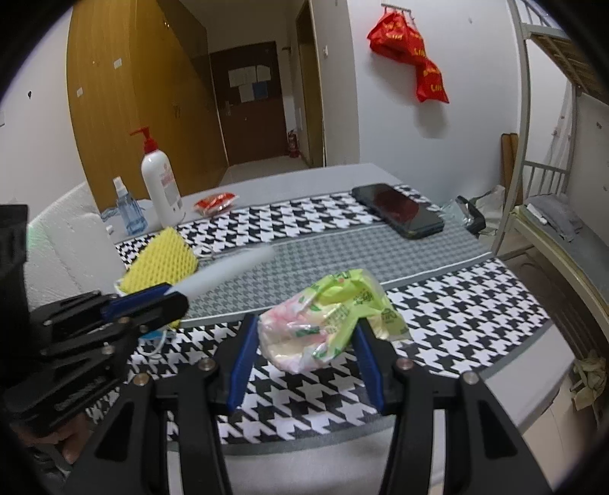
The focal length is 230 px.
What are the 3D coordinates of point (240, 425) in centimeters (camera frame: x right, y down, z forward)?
(-4.7, 12.1, 13.4)

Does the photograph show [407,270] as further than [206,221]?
No

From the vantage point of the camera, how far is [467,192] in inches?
58.87

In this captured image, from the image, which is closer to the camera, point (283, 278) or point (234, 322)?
point (234, 322)

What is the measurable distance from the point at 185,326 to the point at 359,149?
4.325 feet

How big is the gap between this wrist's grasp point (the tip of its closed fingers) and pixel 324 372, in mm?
64

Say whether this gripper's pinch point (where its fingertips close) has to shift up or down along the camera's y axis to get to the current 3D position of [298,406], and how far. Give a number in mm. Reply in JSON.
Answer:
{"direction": "down", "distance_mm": 70}

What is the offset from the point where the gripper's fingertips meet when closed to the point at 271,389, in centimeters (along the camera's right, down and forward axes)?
(-2.7, 6.3, 2.8)

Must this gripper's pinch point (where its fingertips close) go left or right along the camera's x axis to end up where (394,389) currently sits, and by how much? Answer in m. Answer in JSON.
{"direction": "right", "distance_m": 0.030}

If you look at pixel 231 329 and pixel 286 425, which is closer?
pixel 286 425

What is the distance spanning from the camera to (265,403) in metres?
0.148

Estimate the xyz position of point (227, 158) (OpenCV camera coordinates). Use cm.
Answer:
(-129.6, -169.6, 350.9)

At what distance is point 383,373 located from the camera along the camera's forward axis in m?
0.074

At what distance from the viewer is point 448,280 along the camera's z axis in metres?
0.221

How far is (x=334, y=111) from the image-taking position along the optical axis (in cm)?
145.1

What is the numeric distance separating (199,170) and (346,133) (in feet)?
5.174

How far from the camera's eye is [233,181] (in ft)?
9.556

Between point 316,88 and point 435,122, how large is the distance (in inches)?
63.20

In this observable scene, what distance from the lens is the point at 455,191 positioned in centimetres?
148.4

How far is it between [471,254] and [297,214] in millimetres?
265

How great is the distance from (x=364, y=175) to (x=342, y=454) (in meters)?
0.499

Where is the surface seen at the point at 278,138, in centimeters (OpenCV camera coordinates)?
(-44.4, -199.1, 346.5)

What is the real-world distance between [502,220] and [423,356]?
4.219 ft

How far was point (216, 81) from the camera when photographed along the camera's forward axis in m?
2.667

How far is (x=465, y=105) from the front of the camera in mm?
1063

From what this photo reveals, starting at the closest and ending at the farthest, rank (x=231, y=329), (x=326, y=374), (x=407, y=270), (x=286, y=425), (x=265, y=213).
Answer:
1. (x=286, y=425)
2. (x=326, y=374)
3. (x=231, y=329)
4. (x=407, y=270)
5. (x=265, y=213)

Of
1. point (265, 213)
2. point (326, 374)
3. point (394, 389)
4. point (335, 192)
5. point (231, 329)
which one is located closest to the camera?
point (394, 389)
